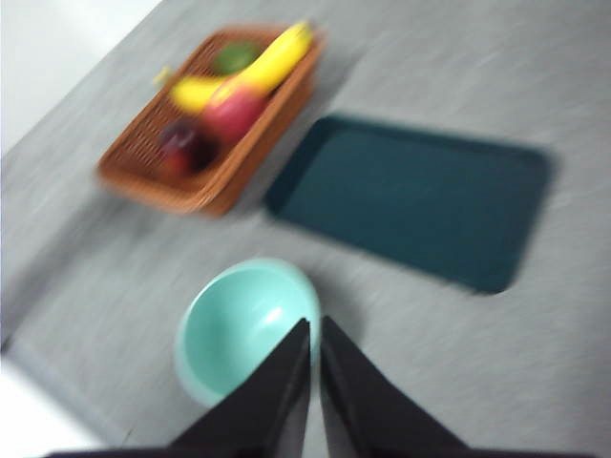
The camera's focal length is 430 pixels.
Input: So how far is the surface at x=395, y=168 from the teal bowl seen at x=246, y=329?
Output: Approx. 224 millimeters
Input: So how far is the surface at x=505, y=80 from the surface at x=359, y=379?
Output: Approx. 482 millimeters
Input: So how far is the surface at x=131, y=136 from the surface at x=223, y=234?
Output: Approx. 191 millimeters
Input: So how far is the surface at x=71, y=59 from the surface at x=568, y=78?
Output: Approx. 787 millimeters
Input: Which is more close to camera, the surface at x=71, y=59 or the teal bowl seen at x=246, y=329?
Output: The teal bowl seen at x=246, y=329
Input: Is the surface at x=359, y=379 or the surface at x=131, y=136 the nearer one?
Output: The surface at x=359, y=379
Input: What is the depth value of the surface at x=505, y=80?
Output: Approx. 478 millimeters
Input: Estimate the distance from the camera to the surface at x=568, y=78.
Output: Approx. 452 millimeters
